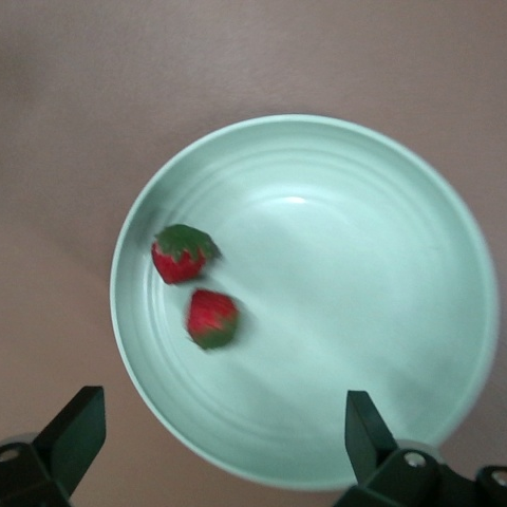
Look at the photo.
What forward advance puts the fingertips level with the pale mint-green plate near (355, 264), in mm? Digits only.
65
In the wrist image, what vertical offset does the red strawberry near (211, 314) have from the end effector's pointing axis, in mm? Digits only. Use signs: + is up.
26
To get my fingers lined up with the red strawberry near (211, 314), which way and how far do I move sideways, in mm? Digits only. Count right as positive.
-11
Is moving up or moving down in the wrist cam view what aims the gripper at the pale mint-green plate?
up
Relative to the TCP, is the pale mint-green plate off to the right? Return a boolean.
true
